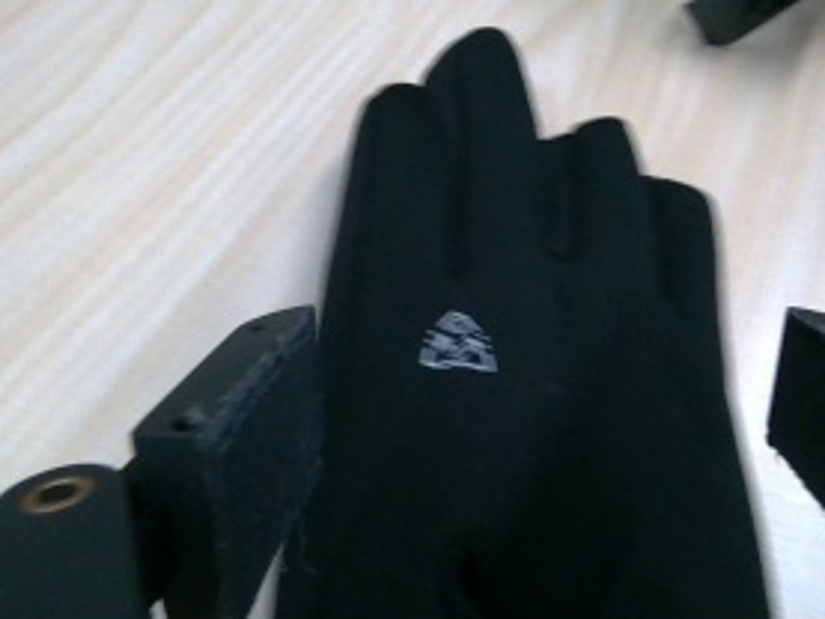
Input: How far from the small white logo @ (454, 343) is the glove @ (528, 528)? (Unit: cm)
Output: 4.1 centimeters
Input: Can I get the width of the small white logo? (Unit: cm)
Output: 1.4 centimeters
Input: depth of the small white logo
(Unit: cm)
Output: 14.1 centimeters
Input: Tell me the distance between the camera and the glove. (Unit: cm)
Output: 12.7 centimeters
